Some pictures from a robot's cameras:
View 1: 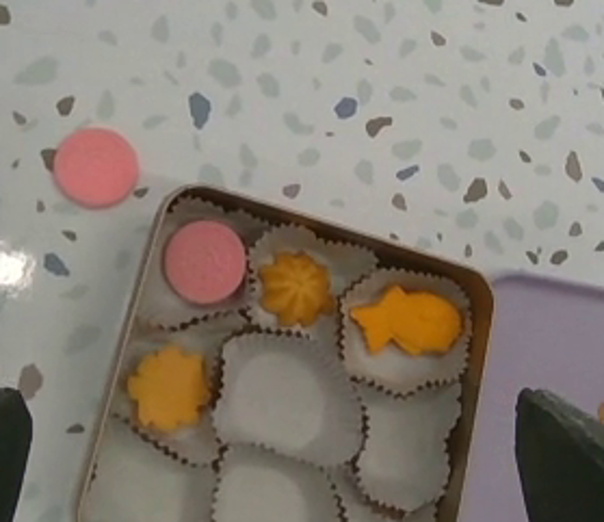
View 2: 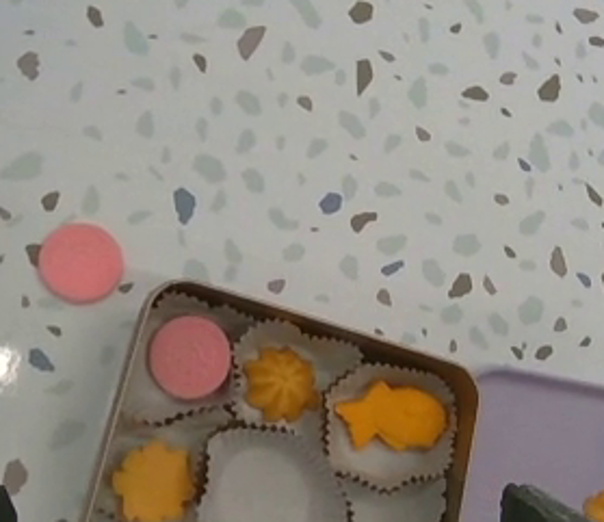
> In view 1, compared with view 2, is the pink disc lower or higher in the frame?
Higher.
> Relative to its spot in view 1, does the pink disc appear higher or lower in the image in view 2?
Lower.
